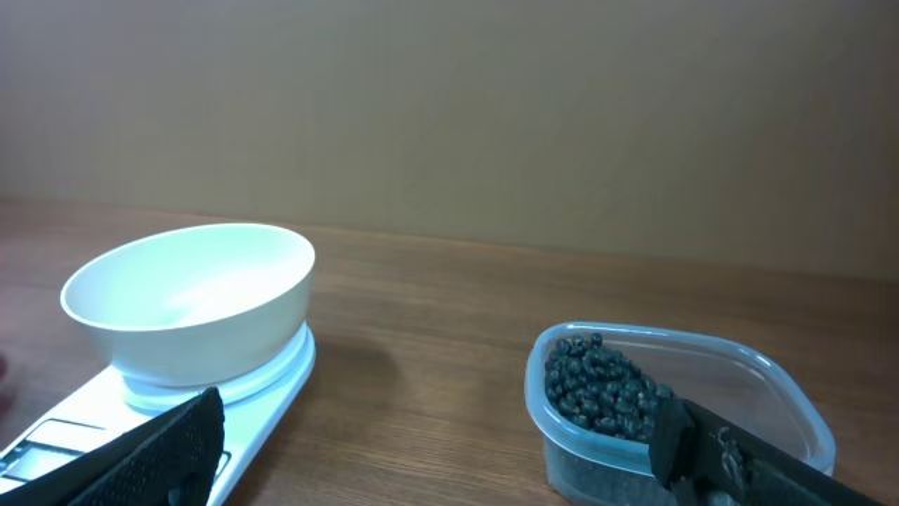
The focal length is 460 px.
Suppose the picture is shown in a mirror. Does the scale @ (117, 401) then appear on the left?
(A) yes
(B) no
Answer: B
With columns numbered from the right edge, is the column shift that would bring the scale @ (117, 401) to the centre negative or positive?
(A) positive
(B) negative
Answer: B
